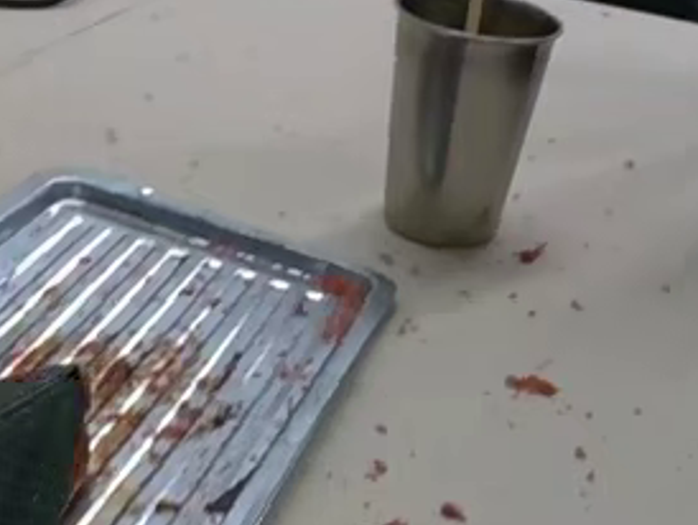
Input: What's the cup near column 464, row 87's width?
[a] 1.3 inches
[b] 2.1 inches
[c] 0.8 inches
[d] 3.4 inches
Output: [b] 2.1 inches
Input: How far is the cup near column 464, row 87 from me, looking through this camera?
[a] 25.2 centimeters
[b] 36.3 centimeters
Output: [b] 36.3 centimeters
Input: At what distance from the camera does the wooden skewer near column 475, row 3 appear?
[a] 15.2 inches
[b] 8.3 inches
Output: [a] 15.2 inches
